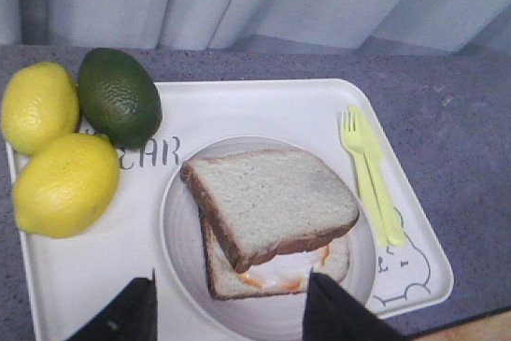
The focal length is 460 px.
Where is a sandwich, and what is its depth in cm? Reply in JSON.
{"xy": [279, 213], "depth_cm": 36.7}
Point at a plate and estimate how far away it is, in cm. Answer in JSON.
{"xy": [269, 321], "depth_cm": 38.0}
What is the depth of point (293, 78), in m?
0.52
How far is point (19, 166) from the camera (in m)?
0.35
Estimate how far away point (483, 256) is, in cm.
49.3
